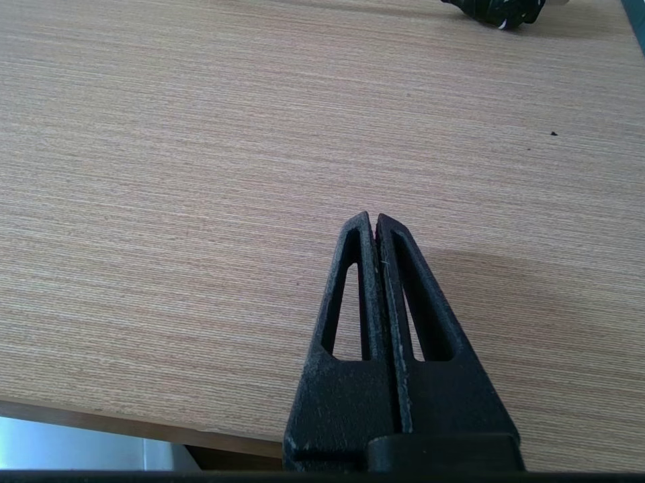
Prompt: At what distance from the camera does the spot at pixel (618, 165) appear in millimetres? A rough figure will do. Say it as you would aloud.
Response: One hundred sixty-three millimetres

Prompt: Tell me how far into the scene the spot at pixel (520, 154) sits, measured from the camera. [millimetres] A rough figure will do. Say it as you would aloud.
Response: One hundred sixty-five millimetres

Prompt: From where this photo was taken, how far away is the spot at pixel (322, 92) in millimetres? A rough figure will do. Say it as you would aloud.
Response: One hundred eighty-one millimetres

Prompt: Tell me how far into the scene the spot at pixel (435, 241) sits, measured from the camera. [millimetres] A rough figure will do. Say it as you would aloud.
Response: One hundred forty-three millimetres

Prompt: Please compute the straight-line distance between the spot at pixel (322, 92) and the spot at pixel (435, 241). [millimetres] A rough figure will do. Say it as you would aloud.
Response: Eighty-two millimetres

